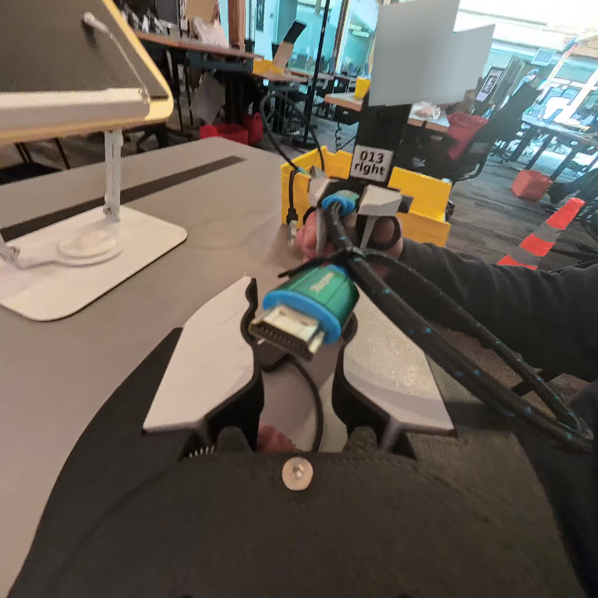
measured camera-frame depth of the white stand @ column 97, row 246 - 342 mm
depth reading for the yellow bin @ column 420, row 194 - 527 mm
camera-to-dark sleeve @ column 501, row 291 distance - 296 mm
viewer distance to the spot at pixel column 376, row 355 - 80 mm
